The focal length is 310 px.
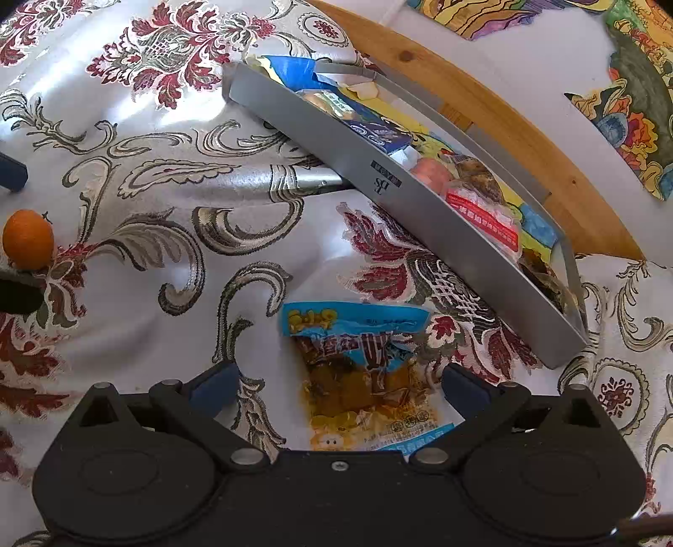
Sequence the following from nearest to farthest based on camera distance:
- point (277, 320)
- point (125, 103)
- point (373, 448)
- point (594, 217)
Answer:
point (373, 448)
point (277, 320)
point (125, 103)
point (594, 217)

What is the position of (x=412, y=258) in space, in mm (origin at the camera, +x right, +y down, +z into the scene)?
(44, -19, 190)

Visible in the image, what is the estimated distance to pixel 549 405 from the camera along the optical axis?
0.228 feet

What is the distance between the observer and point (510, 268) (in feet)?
0.57

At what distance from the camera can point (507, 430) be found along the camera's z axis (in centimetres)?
6.6

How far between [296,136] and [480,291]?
17.4 cm

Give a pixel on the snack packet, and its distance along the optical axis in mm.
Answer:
(366, 374), 143 mm

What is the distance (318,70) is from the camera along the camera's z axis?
0.959 feet

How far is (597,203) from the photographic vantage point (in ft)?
1.01

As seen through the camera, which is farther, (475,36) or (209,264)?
(475,36)

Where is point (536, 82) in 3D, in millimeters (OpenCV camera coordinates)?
(294, -311, 328)

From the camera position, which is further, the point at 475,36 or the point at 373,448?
the point at 475,36

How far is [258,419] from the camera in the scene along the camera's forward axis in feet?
0.45

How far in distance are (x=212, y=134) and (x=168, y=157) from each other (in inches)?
2.28

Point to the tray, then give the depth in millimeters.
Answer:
[420,219], 194 millimeters

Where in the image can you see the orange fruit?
(29, 240)

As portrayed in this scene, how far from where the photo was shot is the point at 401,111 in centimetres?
37.7

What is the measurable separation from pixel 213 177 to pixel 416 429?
173 millimetres

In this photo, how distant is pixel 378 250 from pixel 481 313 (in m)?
0.07

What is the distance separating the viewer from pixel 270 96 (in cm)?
20.8
